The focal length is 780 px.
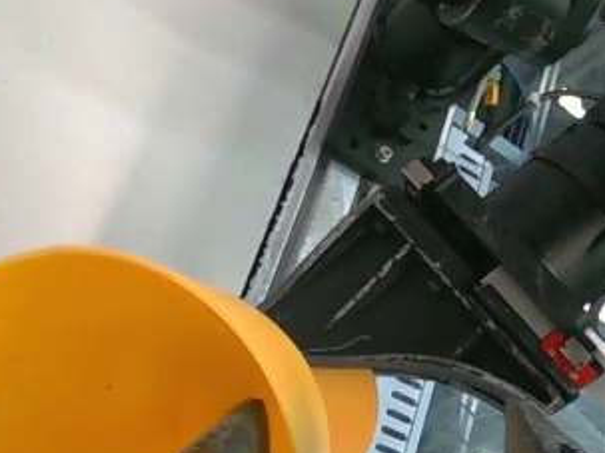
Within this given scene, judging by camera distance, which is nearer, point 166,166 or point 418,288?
point 418,288

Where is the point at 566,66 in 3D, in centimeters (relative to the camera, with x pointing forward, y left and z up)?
(60.5, -20.6, 12.5)

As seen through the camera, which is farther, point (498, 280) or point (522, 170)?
point (522, 170)

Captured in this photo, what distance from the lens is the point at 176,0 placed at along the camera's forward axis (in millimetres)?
479

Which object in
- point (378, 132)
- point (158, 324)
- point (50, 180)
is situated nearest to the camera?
point (158, 324)

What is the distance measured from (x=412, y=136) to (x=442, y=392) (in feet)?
0.541

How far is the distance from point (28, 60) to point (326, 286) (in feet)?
0.765

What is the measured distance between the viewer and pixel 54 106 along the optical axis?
42.7cm

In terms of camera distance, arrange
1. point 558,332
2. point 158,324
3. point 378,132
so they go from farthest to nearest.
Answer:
1. point 378,132
2. point 558,332
3. point 158,324

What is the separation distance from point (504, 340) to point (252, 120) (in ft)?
0.854

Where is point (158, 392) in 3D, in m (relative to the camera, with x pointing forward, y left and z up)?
(0.157, 0.028, -0.033)

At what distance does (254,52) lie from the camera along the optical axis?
0.490 metres

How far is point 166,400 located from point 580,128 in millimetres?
195

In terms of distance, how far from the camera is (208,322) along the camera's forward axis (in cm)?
14.7

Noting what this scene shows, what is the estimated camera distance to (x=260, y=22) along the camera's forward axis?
1.638 ft

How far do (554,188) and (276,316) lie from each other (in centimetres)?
11.0

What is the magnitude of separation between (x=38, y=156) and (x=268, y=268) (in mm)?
131

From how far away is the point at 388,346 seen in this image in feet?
0.888

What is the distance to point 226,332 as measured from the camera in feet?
0.481

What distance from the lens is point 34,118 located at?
42.1cm

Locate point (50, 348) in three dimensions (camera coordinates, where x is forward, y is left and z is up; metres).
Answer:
(0.157, 0.049, -0.024)

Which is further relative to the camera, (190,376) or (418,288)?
(418,288)

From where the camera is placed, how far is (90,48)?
0.447 m
